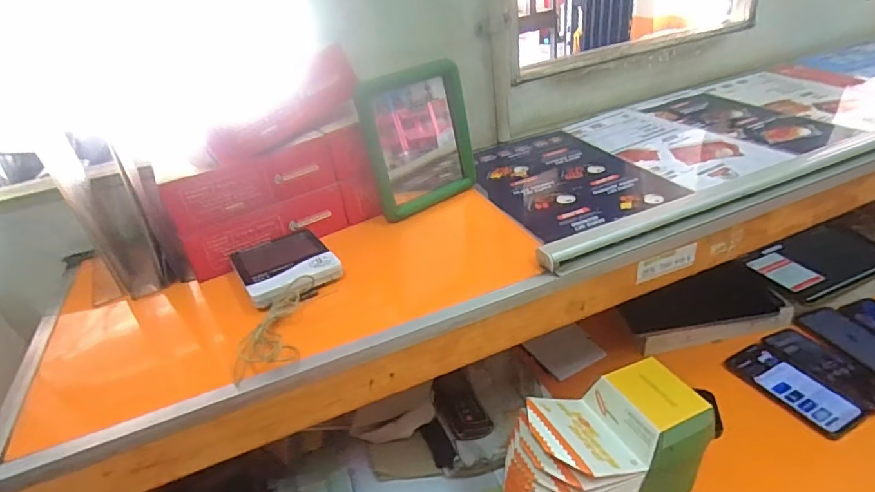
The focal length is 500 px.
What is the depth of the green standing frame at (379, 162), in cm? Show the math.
Edge pixels: (399, 70), (435, 205)
Real span ≈ 16.8 cm
Span in pixels = sqrt((435 - 399)^2 + (205 - 70)^2) = 140 px
Depth = focal length * real span / span in pixels = 500 * 16.8 / 140 = 60.0 cm
